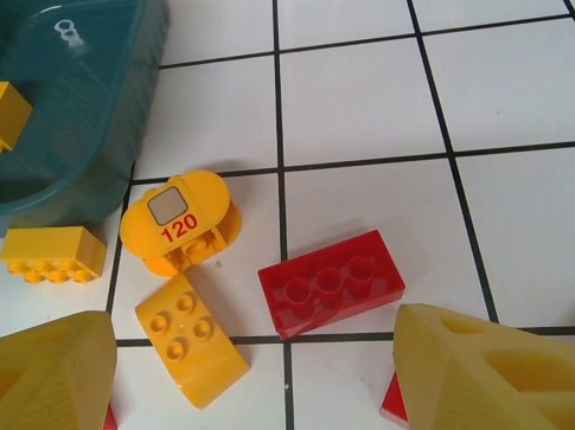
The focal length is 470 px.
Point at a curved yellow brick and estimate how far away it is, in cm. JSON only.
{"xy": [189, 335], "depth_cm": 22.8}
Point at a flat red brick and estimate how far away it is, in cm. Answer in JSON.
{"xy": [331, 281], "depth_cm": 22.5}
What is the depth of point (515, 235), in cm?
24.1
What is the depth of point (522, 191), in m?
0.252
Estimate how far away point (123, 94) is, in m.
0.272
